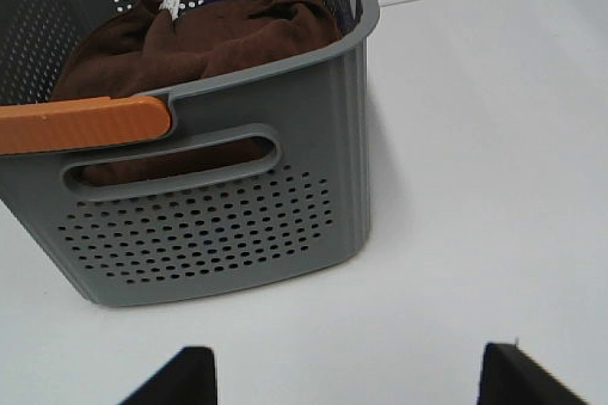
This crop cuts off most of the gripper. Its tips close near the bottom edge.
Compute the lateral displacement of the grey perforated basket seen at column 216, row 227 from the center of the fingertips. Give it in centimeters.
8.0 centimeters to the left

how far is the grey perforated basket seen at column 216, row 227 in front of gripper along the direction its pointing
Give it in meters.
0.261 meters

